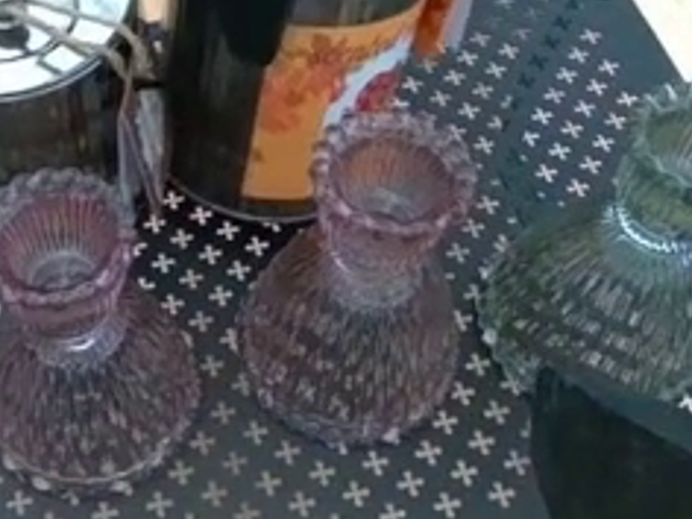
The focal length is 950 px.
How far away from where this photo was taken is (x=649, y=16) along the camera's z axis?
23.42 inches

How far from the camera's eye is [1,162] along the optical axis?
24.5cm

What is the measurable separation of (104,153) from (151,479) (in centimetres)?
9.6

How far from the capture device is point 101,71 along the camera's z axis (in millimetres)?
243

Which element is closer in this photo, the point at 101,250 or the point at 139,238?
the point at 101,250

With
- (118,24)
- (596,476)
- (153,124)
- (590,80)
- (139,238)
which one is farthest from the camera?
(590,80)

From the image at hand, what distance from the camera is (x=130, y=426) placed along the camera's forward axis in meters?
0.26

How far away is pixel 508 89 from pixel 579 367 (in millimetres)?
119

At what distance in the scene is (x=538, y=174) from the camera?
0.35 meters

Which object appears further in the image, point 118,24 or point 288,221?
point 288,221

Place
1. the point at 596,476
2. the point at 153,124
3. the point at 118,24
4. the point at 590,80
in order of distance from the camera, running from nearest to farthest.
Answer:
the point at 596,476 < the point at 118,24 < the point at 153,124 < the point at 590,80

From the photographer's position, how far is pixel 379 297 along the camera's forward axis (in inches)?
10.13

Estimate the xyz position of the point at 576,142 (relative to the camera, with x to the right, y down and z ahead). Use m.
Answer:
(0.078, -0.041, 0.359)

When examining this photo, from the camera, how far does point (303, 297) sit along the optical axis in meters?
0.28

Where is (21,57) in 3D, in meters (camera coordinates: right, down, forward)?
(-0.085, -0.053, 0.238)

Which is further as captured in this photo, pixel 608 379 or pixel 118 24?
pixel 608 379

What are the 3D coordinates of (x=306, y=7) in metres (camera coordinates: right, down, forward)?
(-0.011, -0.066, 0.251)

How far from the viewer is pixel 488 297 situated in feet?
1.05

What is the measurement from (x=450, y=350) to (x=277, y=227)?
0.07m

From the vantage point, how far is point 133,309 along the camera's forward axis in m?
0.26

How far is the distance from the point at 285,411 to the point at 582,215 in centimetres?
10.3

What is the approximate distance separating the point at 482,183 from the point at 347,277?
110 millimetres
